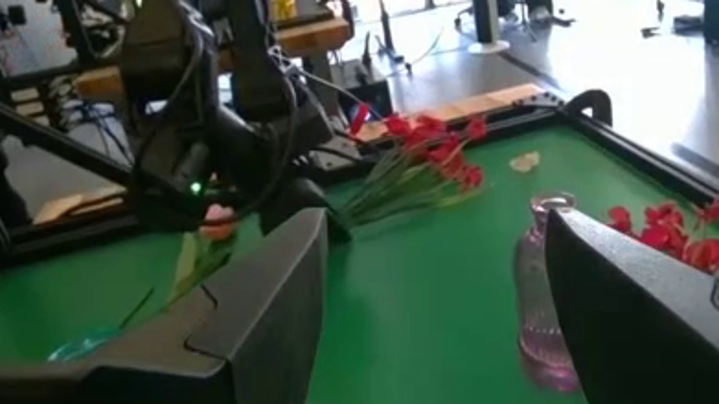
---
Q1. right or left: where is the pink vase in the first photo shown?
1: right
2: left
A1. 1: right

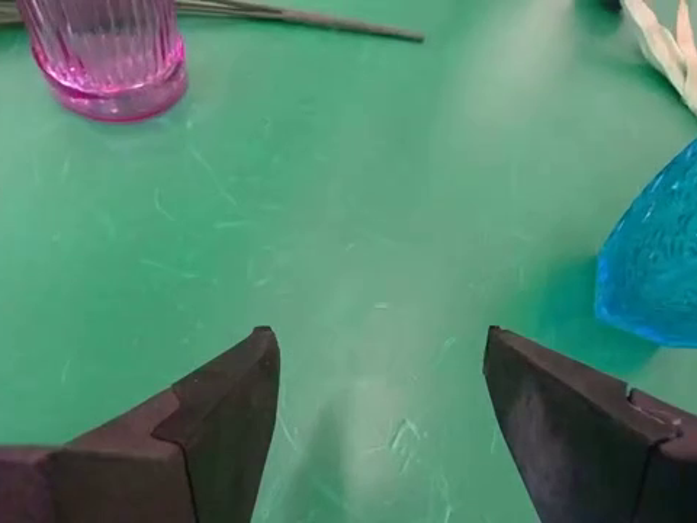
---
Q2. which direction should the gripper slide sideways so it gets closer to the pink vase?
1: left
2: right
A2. 1: left

